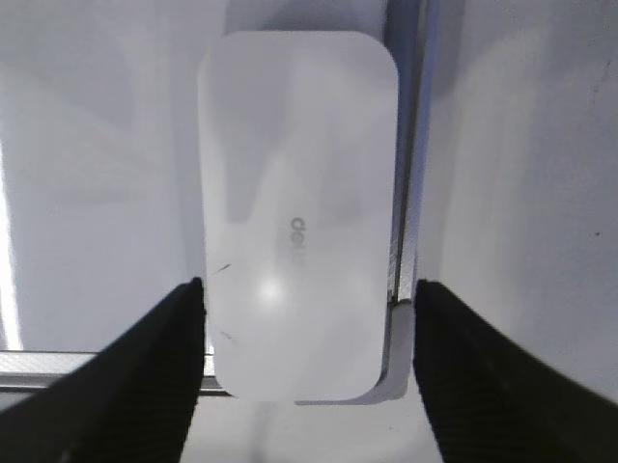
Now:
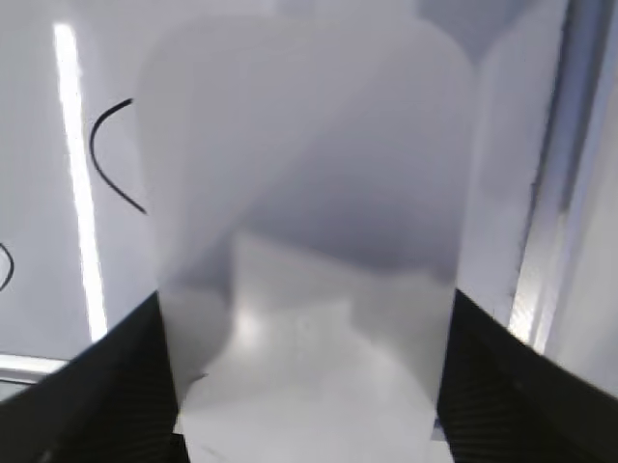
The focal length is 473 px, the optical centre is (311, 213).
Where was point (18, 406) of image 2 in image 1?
on the gripper
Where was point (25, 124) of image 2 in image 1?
out of view
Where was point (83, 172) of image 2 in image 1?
out of view
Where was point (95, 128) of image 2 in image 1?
out of view
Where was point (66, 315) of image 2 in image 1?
out of view
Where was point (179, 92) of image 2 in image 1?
out of view
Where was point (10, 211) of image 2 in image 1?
out of view
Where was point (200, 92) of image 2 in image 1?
out of view
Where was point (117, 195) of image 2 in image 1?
out of view
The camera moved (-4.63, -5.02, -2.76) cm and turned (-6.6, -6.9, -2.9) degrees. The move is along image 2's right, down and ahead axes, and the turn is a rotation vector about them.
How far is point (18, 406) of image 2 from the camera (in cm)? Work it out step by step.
In image 1: it moves with the camera, so can't triangulate
Depth ~ 7.0 cm
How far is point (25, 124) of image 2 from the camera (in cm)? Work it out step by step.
In image 1: out of view, so can't triangulate
Depth ~ 20.7 cm
